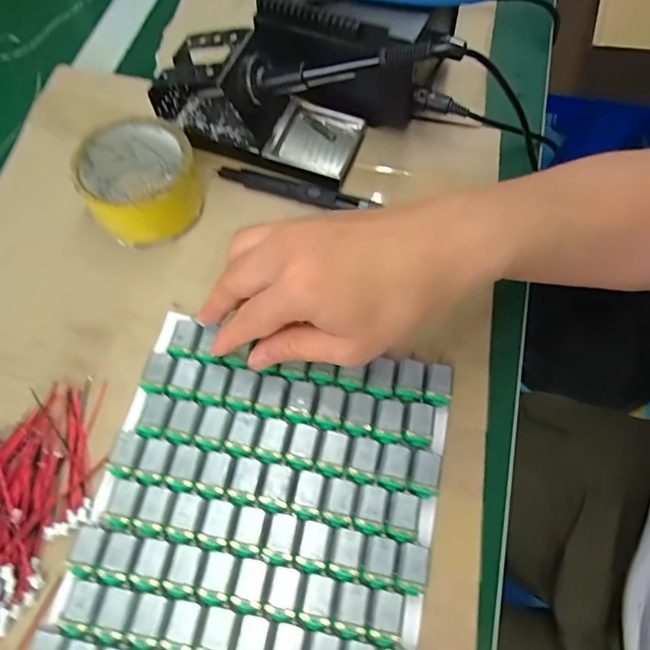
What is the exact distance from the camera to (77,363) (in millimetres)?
344

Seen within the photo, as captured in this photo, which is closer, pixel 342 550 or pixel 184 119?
pixel 342 550

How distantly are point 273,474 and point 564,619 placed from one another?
29.7 cm

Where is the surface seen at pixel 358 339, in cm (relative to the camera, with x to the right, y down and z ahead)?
(1.8, 0.7, 26.1)

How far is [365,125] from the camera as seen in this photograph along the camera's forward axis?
16.97 inches

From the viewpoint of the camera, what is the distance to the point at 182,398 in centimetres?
32.0

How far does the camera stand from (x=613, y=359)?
3.767ft

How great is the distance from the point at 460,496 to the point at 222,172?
30.5 centimetres

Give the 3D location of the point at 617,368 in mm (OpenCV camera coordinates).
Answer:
(683, 102, 1150)

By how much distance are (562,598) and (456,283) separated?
325 millimetres

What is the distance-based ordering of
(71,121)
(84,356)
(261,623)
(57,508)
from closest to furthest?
1. (261,623)
2. (57,508)
3. (84,356)
4. (71,121)

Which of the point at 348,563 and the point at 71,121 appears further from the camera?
the point at 71,121

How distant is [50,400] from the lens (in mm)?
332

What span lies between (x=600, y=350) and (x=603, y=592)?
0.86 metres

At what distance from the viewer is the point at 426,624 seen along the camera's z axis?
0.28 meters

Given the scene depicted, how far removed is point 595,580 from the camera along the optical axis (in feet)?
1.36

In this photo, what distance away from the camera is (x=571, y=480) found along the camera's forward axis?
44.9cm

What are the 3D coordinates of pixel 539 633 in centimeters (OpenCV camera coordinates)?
(20.2, 29.0, 46.3)

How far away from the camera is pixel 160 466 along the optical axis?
303 millimetres

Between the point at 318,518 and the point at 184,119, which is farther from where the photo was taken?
the point at 184,119

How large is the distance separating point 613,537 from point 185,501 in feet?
1.19

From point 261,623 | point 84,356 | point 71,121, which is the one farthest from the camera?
point 71,121

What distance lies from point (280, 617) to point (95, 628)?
0.10 m
